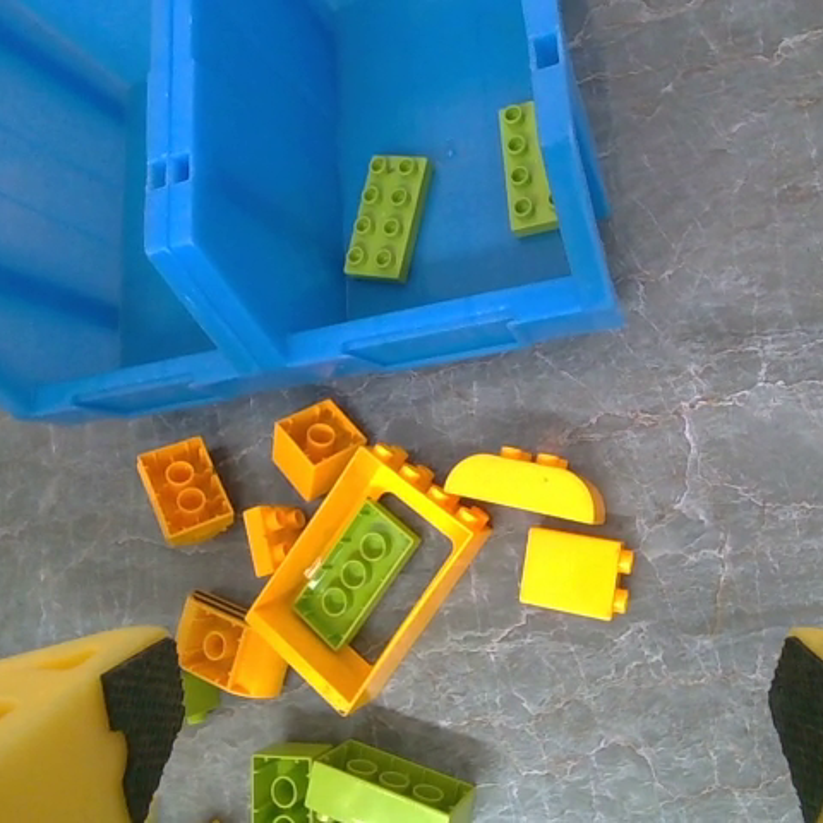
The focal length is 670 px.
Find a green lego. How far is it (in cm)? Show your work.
Position in the image: (395, 192)
Endpoints: (373, 277), (404, 156)
Apparent span = √((404 - 373)² + (277 - 156)²) = 125 px
Physical span ≈ 6.3 cm
Depth = focal length × physical span / apparent span = 670 × 6.3 / 125 = 33.8 cm
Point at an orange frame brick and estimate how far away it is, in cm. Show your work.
Position in the image: (350, 681)
Endpoints: (299, 671), (431, 481)
Apparent span = √((431 - 299)² + (671 - 481)²) = 231 px
Physical span ≈ 10.0 cm
Depth = focal length × physical span / apparent span = 670 × 10.0 / 231 = 29.0 cm
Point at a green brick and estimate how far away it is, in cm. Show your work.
Position in the image: (372, 549)
Endpoints: (316, 629), (396, 518)
Apparent span = √((396 - 316)² + (629 - 518)²) = 137 px
Physical span ≈ 6.7 cm
Depth = focal length × physical span / apparent span = 670 × 6.7 / 137 = 32.8 cm
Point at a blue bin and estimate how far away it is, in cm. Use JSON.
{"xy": [223, 120], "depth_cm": 27.4}
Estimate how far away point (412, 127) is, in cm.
35.0
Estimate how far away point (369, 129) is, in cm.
35.9
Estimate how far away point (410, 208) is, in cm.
33.0
